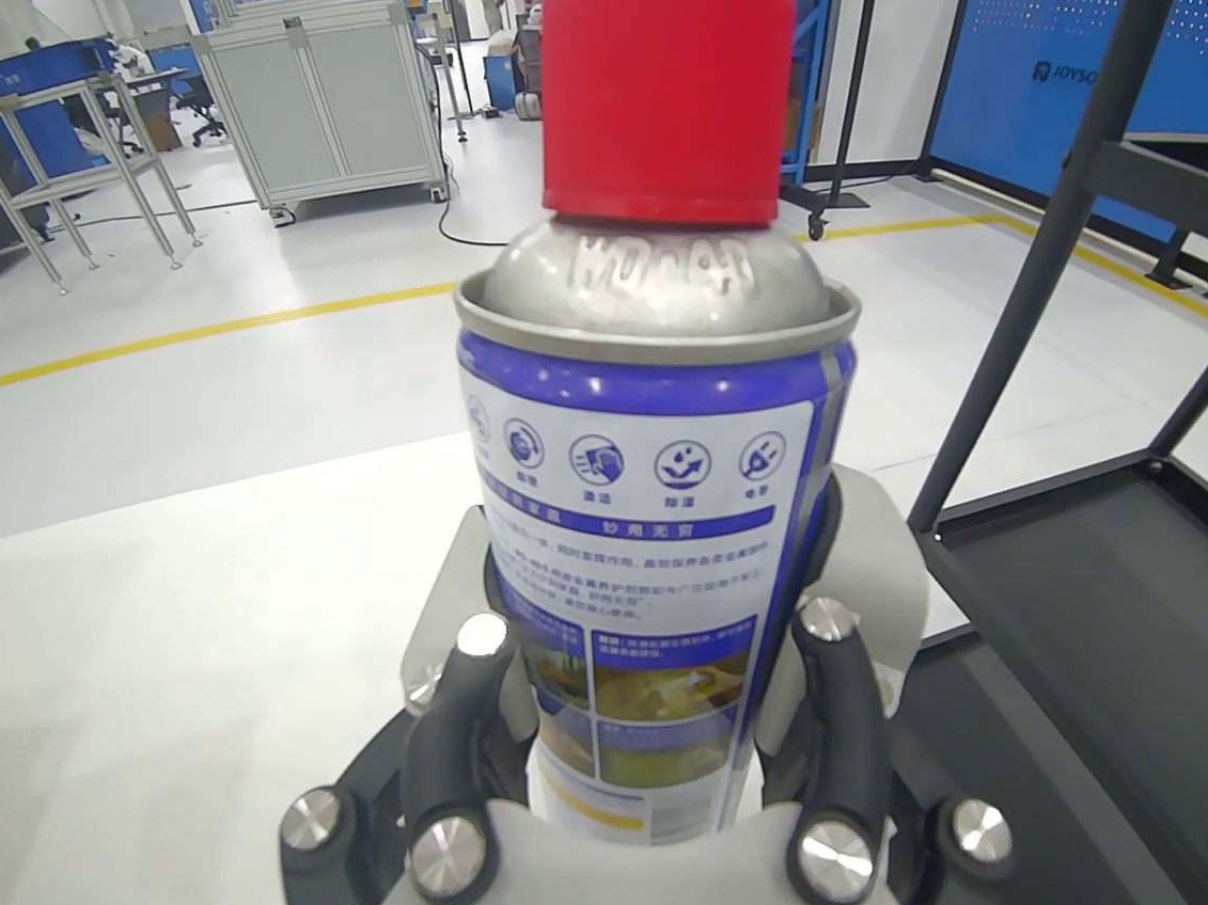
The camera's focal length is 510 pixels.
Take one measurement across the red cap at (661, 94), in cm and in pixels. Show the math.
Physical span ~ 3.1 cm
Endpoints: (543, 94), (787, 94)
Span in the image = 787 - 543 = 244 px
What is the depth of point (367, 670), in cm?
20.7
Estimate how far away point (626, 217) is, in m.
0.064
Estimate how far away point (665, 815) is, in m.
0.108
